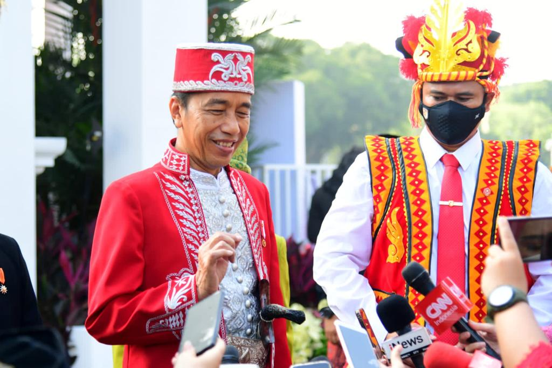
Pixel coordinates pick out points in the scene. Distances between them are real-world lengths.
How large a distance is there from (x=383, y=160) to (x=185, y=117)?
929 millimetres

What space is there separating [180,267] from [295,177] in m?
6.92

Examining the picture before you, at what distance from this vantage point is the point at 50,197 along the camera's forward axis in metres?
8.22

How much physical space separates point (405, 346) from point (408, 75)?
1.77 m

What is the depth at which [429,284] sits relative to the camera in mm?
2668

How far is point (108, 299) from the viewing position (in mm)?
3096

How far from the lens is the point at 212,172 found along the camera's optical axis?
11.5 feet

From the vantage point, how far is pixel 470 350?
276 centimetres

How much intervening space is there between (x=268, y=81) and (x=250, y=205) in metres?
6.01

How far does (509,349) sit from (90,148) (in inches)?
248

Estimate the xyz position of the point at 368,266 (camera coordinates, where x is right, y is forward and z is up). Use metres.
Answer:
(0.40, 3.74, -0.36)

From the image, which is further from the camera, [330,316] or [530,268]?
[330,316]

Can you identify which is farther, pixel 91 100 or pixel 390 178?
pixel 91 100

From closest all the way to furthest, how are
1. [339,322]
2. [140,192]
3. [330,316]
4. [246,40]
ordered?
[339,322] < [140,192] < [330,316] < [246,40]

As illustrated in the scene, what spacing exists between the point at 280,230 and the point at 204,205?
6.68 metres

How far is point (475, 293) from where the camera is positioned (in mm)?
3561

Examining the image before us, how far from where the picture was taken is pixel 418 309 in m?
2.58

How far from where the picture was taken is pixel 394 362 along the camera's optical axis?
2.41 m

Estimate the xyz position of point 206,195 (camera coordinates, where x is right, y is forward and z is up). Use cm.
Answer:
(-28, 344, -5)

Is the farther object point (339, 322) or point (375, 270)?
point (375, 270)

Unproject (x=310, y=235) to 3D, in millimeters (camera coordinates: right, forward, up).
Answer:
(327, 8070, -484)

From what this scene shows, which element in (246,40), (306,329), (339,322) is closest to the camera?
(339,322)

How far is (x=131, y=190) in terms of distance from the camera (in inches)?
128
